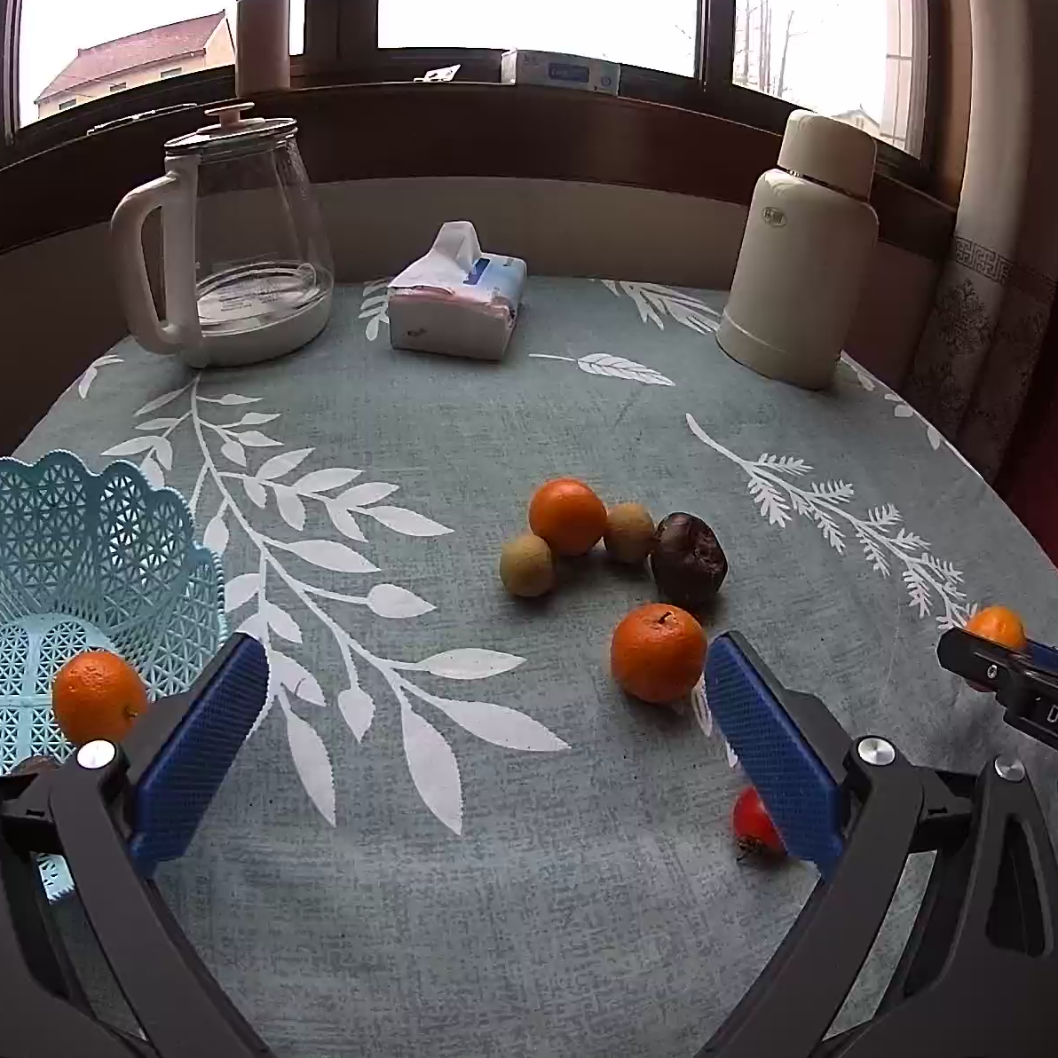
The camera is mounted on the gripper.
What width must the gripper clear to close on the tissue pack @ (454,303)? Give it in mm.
103 millimeters
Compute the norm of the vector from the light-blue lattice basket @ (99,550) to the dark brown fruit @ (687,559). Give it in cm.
27.5 centimeters
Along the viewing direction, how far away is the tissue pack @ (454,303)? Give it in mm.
392 millimeters
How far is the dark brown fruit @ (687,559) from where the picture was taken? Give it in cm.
23.0 centimeters
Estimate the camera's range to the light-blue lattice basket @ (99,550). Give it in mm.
215 millimeters
